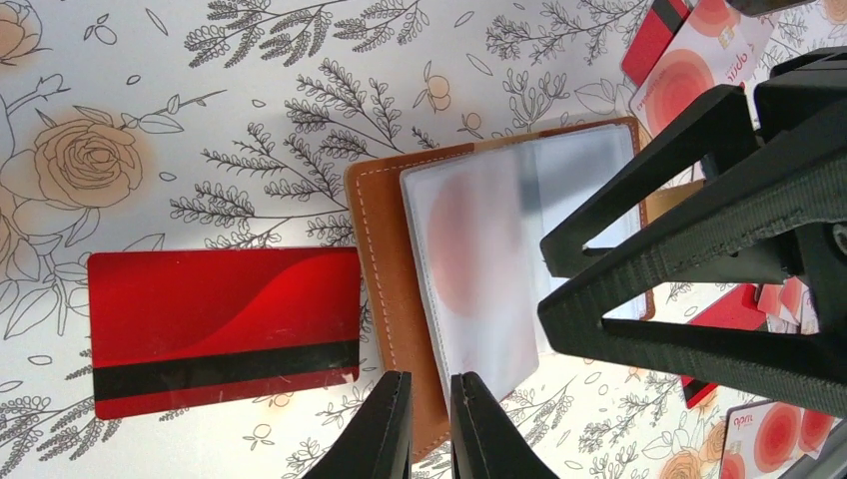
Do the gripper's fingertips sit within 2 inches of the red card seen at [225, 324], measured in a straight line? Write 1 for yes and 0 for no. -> 0
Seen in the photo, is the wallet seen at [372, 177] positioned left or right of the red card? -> right
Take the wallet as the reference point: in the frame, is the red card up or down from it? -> down
